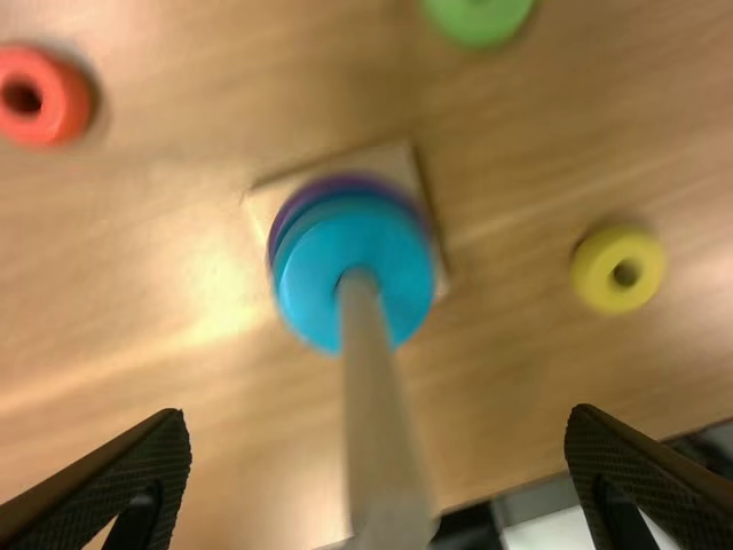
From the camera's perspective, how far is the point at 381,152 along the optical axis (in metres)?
0.21

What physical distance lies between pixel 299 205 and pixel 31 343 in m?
0.18

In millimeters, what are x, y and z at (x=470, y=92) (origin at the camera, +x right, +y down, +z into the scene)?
(50, -91, 225)

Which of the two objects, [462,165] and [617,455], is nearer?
[617,455]

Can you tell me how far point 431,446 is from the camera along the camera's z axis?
0.29m

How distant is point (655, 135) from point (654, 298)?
97mm

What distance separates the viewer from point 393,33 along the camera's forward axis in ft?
0.70

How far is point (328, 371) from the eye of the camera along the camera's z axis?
268 mm

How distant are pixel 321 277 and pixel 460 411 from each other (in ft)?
0.54

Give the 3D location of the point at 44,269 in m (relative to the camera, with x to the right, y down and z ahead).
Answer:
(-0.174, -0.001, 0.236)

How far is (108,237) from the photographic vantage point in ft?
0.77

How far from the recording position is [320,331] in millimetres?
174

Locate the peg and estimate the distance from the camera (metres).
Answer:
(372, 378), 0.102 metres

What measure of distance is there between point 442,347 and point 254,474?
5.79 inches

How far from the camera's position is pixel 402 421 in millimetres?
89

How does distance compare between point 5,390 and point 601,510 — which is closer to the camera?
point 601,510

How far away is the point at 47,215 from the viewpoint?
22.8 cm
